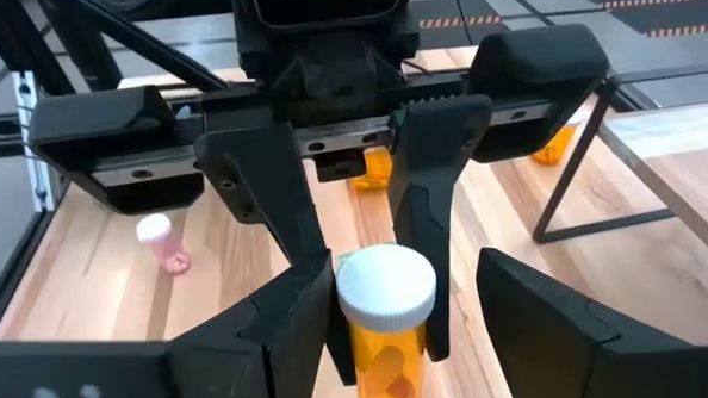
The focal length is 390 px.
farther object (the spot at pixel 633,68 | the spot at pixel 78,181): the spot at pixel 633,68
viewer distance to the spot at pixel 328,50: 12.6 centimeters
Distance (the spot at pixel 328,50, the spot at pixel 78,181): 9.3 centimeters
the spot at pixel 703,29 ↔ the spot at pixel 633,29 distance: 44.3 centimeters
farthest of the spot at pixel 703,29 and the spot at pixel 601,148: the spot at pixel 703,29
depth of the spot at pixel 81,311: 34.6 centimeters
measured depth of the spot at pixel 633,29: 248.4 centimeters
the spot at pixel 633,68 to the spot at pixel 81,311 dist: 273.0 centimeters
